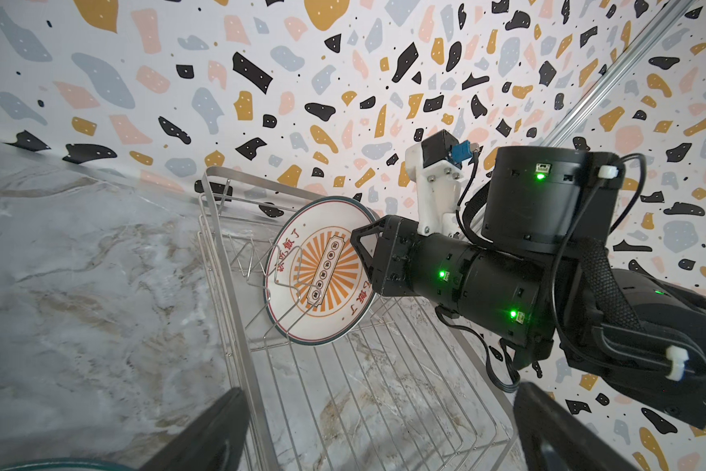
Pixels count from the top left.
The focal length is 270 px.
1. From the jaws, how far left or right is the plate at (319, 292)?
About 7 centimeters to the left, I think.
2. fingertips—the dish rack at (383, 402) distance?
That's about 33 centimeters.
3. Tell me how far into the scene the plate at (319, 292) sits, measured from the camera.
Depth: 34 centimeters.
